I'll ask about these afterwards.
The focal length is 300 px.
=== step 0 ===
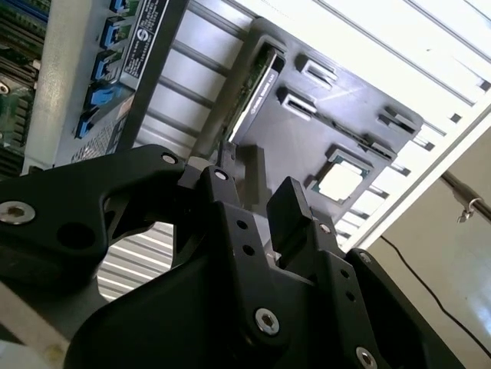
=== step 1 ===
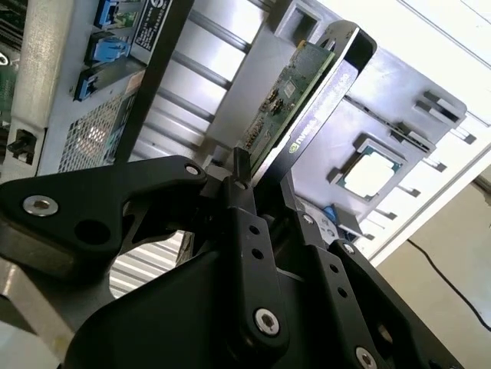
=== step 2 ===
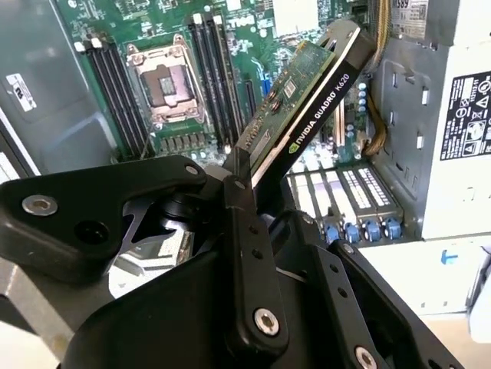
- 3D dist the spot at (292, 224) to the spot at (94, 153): 12 inches
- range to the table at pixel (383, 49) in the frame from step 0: 12 inches
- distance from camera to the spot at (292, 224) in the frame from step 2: 5 inches
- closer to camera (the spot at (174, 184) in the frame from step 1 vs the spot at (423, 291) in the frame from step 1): the spot at (174, 184) in the frame from step 1
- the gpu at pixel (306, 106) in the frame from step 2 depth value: 5 inches
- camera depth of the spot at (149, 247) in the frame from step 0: 18 inches
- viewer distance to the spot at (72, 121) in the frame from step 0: 7 inches
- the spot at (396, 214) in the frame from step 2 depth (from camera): 12 inches
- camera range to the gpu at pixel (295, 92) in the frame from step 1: 5 inches
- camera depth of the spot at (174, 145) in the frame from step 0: 14 inches
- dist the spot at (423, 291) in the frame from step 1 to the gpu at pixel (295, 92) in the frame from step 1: 73 inches
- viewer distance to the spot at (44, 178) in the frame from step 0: 3 inches
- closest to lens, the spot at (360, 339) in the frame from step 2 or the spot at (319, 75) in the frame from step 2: the spot at (360, 339) in the frame from step 2
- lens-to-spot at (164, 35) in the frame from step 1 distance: 10 inches
